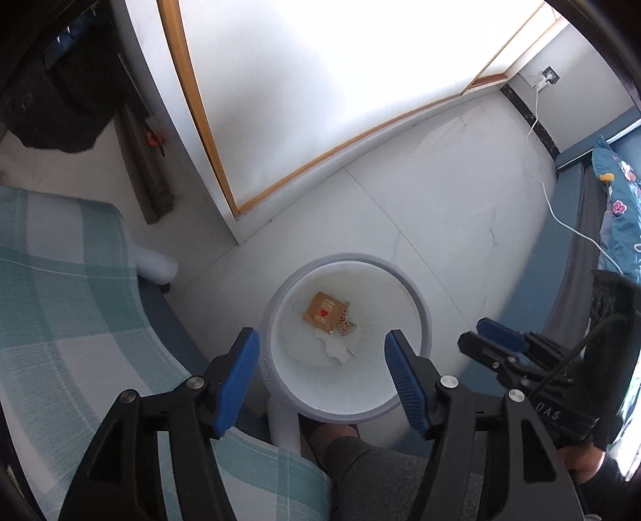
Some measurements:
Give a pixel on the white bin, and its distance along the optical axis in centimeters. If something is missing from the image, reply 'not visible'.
(x=416, y=304), 28 centimeters
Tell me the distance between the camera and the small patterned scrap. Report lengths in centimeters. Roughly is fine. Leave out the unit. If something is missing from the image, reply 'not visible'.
47
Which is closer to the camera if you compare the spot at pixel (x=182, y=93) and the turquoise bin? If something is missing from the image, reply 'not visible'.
not visible
